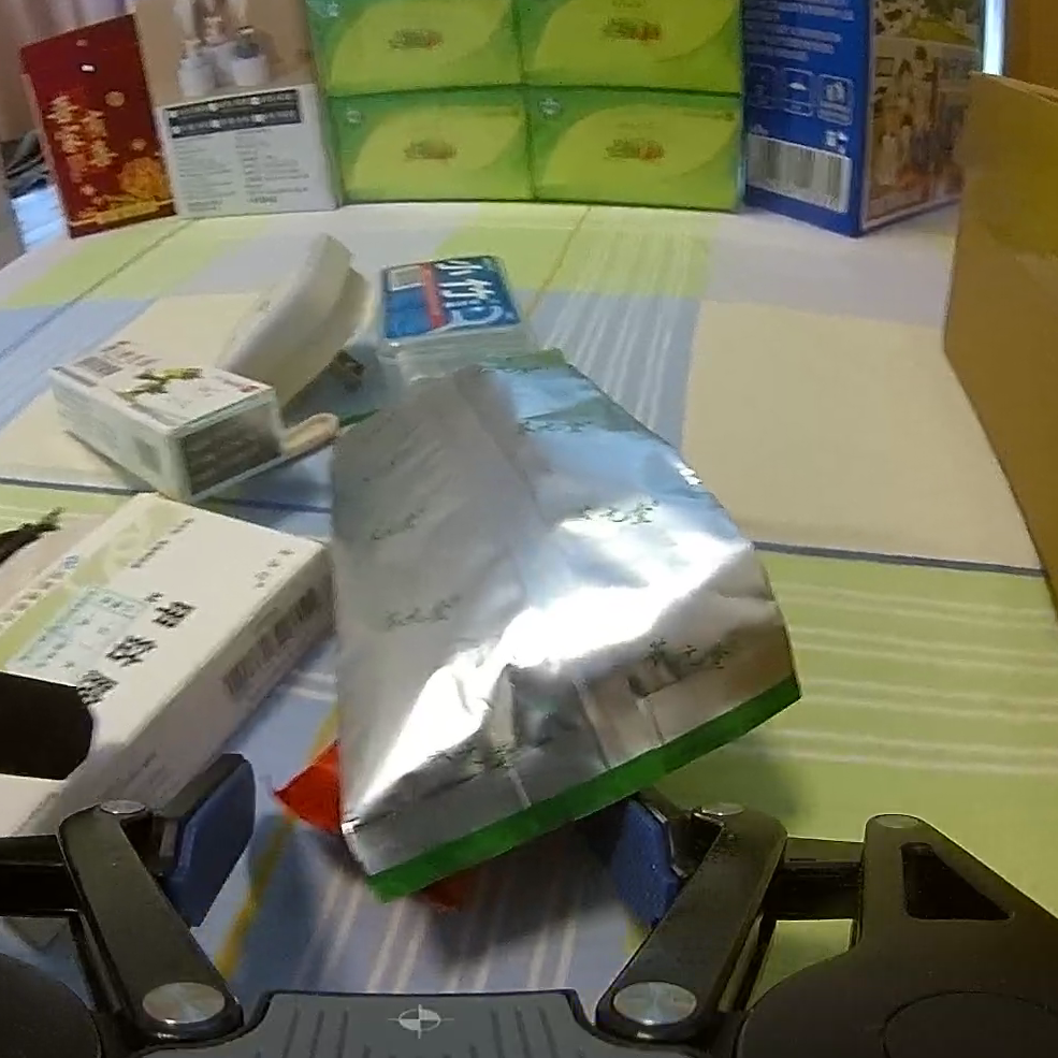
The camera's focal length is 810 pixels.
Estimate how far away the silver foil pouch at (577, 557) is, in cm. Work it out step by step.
True size: about 7.1 cm
Edges: (337, 665), (715, 497)
Size in pixels = sqrt((715 - 337)^2 + (665 - 497)^2) = 414 px
Distance = focal length * true size / size in pixels = 810 * 7.1 / 414 = 13.9 cm
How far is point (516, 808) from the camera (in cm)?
12.6
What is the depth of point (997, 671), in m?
0.169
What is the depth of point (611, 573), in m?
0.135
